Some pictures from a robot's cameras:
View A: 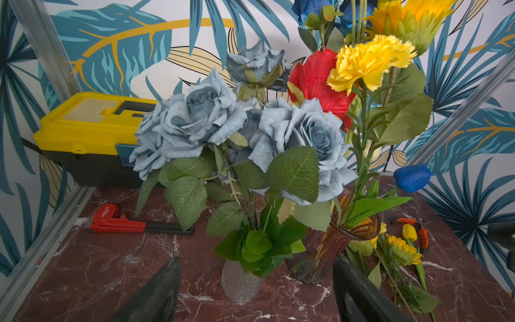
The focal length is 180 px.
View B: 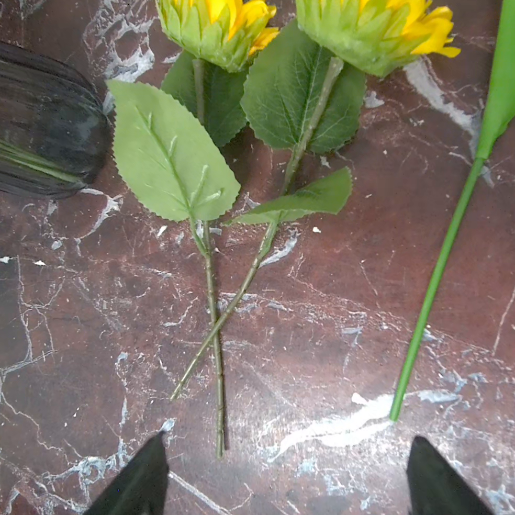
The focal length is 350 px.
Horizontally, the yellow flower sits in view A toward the right.
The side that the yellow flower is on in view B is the right.
